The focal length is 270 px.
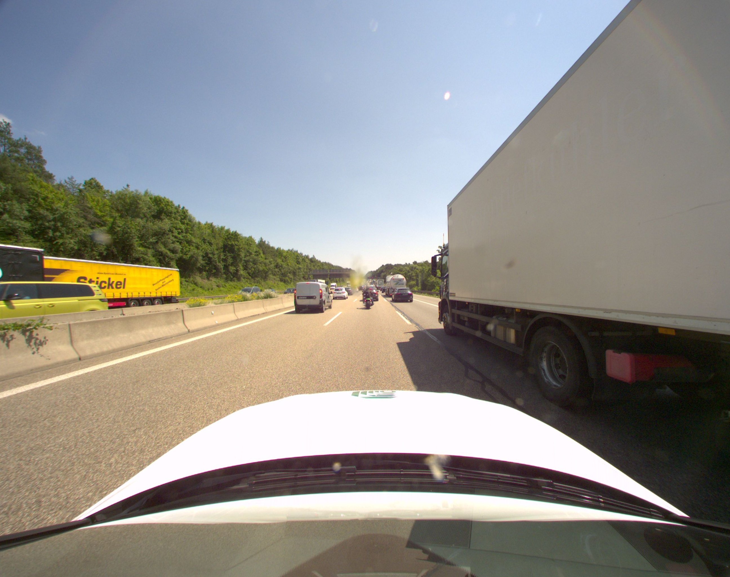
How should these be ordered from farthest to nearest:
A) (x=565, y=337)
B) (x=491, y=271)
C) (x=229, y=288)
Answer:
(x=229, y=288) > (x=491, y=271) > (x=565, y=337)

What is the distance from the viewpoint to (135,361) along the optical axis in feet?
19.3

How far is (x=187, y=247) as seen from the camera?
5197cm

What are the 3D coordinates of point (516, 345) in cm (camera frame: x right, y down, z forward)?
(242, 95, 451)

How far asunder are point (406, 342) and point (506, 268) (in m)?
3.62

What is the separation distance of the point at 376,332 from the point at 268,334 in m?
3.56

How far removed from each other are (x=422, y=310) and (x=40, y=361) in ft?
52.7

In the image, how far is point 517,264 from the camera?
4.23m

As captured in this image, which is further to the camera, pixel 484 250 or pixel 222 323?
pixel 222 323

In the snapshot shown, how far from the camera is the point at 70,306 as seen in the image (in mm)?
9823

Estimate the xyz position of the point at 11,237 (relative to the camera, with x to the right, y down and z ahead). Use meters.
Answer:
(-35.65, -4.87, 27.14)

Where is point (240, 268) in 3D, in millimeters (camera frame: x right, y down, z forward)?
(-34797, -4964, 73469)

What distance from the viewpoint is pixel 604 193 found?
264 cm

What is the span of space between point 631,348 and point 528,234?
1851 millimetres

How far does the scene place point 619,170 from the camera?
248 centimetres

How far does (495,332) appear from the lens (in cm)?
542

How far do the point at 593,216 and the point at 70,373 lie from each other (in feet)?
27.9

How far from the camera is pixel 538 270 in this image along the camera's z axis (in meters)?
3.72

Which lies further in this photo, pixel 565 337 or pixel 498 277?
pixel 498 277

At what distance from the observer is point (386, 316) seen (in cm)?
1424

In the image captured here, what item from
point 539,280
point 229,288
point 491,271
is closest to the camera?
point 539,280

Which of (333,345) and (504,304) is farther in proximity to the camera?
(333,345)

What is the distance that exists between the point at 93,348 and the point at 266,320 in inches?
267
